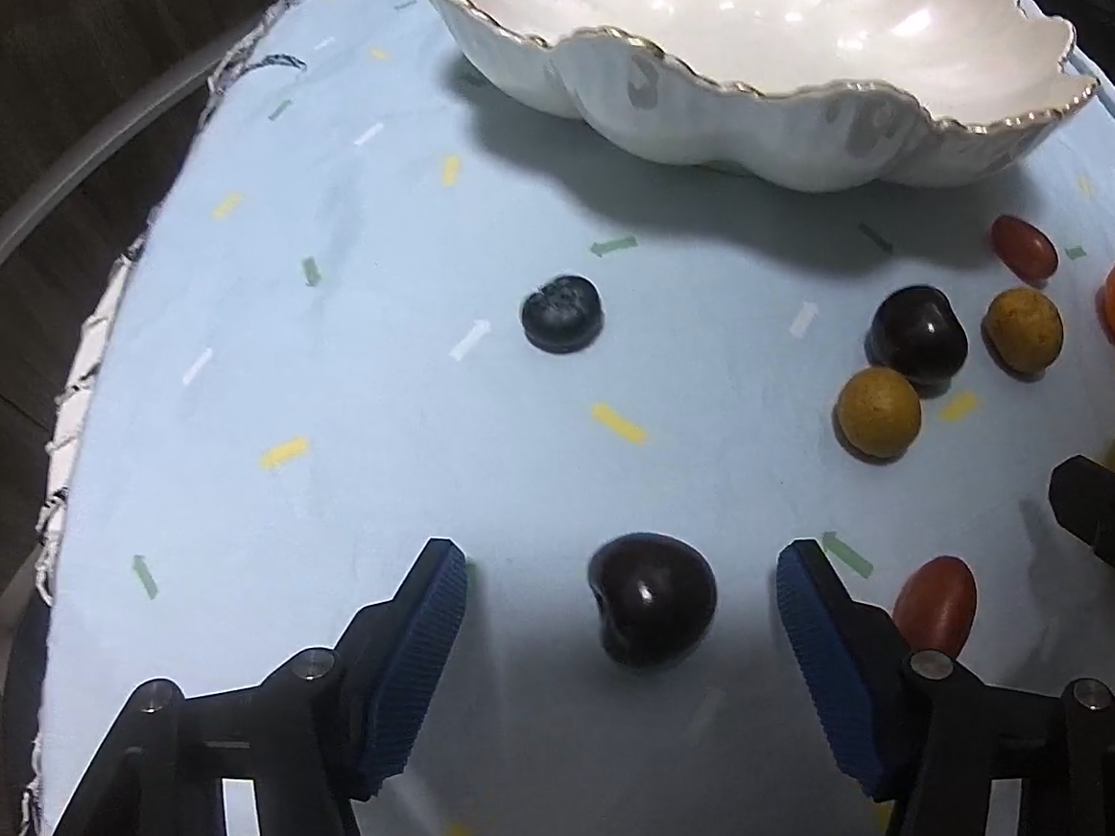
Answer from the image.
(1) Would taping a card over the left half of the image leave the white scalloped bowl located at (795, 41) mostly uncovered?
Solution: Yes
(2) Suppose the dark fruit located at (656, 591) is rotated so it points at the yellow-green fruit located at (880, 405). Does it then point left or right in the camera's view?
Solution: Right
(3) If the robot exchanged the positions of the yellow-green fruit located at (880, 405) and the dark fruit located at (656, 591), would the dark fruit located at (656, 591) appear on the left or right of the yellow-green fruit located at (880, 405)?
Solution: Right
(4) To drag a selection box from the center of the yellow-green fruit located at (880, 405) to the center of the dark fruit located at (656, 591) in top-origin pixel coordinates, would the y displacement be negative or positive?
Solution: Positive
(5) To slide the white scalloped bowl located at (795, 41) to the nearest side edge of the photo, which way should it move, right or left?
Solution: Right
